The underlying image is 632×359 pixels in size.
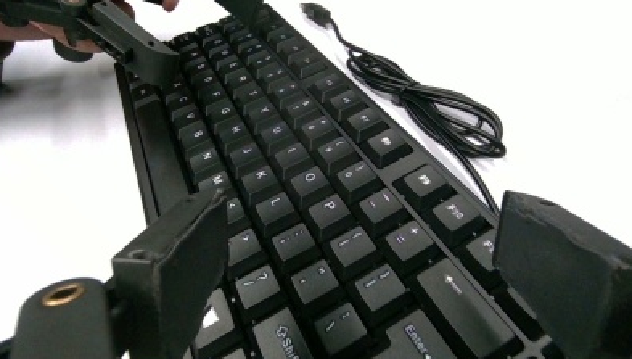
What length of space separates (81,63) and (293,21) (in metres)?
0.18

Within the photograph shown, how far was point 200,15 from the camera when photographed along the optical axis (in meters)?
0.33

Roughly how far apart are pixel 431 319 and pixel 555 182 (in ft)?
0.32

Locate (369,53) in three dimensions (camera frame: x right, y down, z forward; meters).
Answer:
(0.036, -0.084, 0.232)

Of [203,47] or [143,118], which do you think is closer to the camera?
[143,118]

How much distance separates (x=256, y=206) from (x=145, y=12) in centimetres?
29.8

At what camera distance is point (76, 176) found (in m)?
0.21

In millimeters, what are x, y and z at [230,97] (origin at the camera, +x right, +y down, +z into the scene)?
(-52, -50, 215)

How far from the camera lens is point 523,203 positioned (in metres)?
0.08

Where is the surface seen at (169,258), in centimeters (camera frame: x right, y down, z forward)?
(-2.5, 1.4, 6.2)

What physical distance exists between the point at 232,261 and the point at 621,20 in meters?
0.30

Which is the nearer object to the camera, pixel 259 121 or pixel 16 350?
pixel 16 350

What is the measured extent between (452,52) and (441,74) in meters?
0.03

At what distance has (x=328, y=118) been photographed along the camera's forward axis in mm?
186

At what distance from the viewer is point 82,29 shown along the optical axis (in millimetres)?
179

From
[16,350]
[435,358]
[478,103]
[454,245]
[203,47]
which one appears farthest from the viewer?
[203,47]

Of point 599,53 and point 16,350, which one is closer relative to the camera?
point 16,350

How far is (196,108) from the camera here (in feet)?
0.68

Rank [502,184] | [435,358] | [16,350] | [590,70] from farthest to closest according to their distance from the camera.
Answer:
1. [590,70]
2. [502,184]
3. [435,358]
4. [16,350]

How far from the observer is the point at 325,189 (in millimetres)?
154

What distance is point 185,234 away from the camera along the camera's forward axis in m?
0.07

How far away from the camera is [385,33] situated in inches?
10.58

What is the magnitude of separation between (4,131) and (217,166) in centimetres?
19.2
